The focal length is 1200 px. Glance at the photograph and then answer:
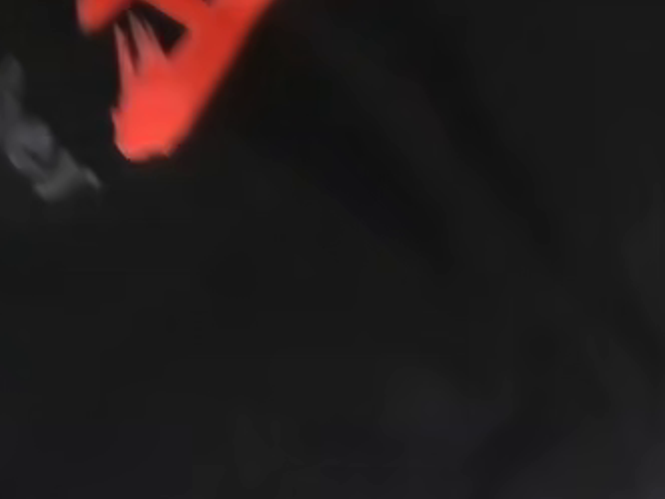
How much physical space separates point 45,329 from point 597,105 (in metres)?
0.110

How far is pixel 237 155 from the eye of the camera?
0.217m

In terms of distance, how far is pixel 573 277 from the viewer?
206 millimetres

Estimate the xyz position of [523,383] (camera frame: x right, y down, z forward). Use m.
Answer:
(0.034, 0.024, 0.211)

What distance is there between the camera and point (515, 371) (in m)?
0.211

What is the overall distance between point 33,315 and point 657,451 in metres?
0.117

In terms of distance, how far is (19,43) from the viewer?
0.731 ft

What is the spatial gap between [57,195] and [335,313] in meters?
0.055

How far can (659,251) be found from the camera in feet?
0.664

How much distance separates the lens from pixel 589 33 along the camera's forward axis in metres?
0.199

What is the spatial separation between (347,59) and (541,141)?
0.119 feet

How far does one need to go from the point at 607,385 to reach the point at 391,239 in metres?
0.046

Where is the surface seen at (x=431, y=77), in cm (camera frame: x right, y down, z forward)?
(1.7, -3.0, 20.6)

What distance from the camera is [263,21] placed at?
0.693 feet

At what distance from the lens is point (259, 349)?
0.222m

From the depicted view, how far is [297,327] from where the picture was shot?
0.220m

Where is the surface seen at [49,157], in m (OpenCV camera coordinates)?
(-0.051, -0.017, 0.225)
